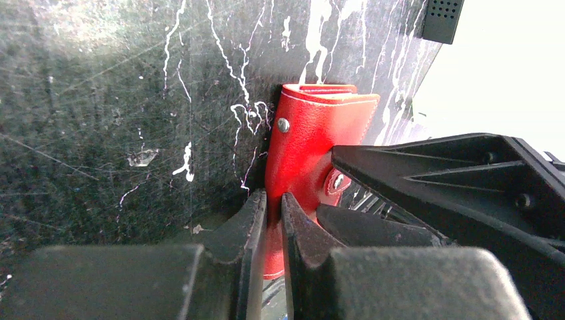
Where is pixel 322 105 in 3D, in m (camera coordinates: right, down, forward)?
(0.019, -0.025, 0.125)

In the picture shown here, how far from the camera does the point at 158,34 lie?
0.077 meters

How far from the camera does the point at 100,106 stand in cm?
7.3

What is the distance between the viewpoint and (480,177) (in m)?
0.123

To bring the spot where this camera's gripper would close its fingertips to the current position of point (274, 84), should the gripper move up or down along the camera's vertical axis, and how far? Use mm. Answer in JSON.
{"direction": "up", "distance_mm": 51}

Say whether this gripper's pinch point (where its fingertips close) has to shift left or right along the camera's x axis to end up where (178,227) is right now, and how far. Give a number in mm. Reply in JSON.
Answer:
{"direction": "left", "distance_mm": 37}

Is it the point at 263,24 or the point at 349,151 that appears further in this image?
the point at 349,151

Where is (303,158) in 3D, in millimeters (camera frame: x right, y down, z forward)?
(12, -2, 136)

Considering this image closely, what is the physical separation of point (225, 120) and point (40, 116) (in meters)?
0.057

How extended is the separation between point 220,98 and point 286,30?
40 mm

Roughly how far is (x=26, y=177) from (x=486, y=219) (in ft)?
0.456

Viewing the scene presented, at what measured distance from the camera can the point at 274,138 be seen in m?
0.132

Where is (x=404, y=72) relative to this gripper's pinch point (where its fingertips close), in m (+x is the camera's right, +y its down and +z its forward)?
(0.117, -0.099, 0.107)

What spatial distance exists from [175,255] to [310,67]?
0.123 metres

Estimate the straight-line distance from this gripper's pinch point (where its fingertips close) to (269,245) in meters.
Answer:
0.026

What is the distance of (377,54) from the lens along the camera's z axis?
19.3 cm

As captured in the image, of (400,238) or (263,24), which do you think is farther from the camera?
(400,238)

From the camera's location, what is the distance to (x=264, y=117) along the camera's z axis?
0.128m

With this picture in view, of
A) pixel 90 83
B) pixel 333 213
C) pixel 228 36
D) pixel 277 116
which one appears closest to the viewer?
pixel 90 83

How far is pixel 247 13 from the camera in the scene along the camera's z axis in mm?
97

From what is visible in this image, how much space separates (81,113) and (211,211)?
0.068 meters

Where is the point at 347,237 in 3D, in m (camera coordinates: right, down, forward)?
(0.037, 0.039, 0.151)

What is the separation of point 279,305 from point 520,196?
0.218 m

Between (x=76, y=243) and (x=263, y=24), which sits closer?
(x=76, y=243)

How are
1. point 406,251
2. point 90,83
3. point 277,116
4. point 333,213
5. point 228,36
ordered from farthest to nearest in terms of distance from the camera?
point 333,213, point 277,116, point 228,36, point 90,83, point 406,251

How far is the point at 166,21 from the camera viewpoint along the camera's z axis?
77 mm

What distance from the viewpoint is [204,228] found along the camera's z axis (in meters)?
0.128
